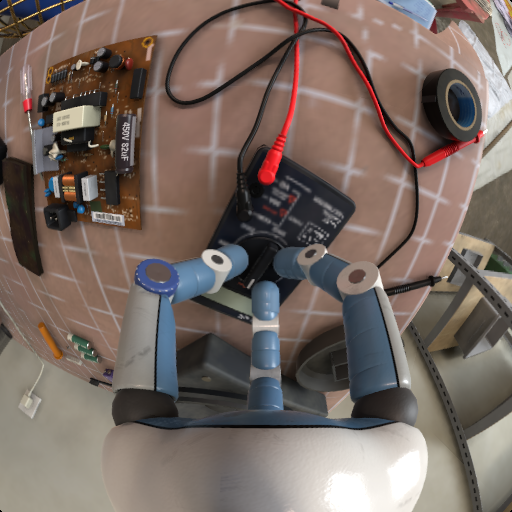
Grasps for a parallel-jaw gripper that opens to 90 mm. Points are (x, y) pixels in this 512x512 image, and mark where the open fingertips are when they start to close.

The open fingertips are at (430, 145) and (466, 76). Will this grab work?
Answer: Yes

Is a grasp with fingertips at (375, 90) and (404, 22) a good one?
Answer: No

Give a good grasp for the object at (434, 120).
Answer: [[427, 133], [452, 66]]

